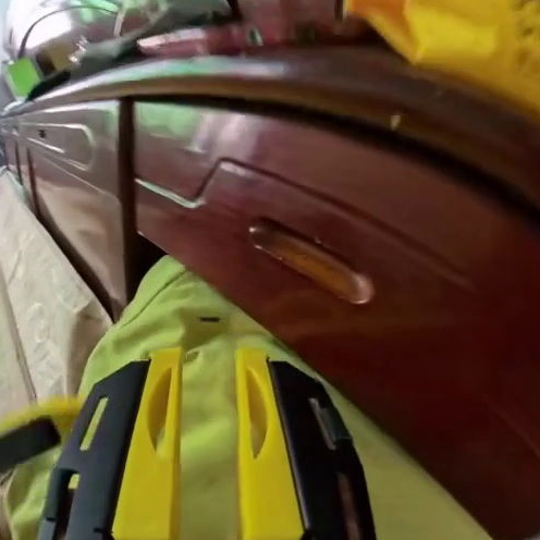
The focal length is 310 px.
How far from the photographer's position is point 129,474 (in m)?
0.06

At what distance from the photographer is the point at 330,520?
52 millimetres

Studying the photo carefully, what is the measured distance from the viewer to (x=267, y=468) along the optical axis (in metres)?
0.07

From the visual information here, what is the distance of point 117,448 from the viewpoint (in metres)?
0.06

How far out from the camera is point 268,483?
6.0cm

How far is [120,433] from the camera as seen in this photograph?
2.60 inches
